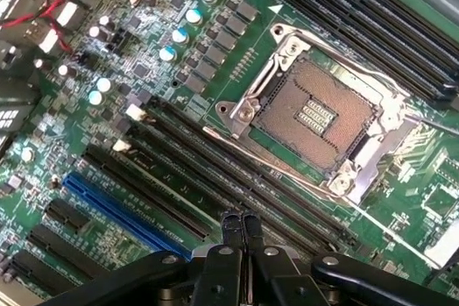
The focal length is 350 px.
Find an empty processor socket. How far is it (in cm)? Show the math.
Pixel: (314, 117)
Edges: (275, 87), (356, 144)
Size in the image = √((356 - 275)² + (144 - 87)²) = 99 px
Physical size ≈ 5.8 cm
Distance = focal length × physical size / size in the image = 350 × 5.8 / 99 = 20.5 cm
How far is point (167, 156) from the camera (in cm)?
20.6
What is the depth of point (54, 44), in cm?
19.5
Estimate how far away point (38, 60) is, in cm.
19.7
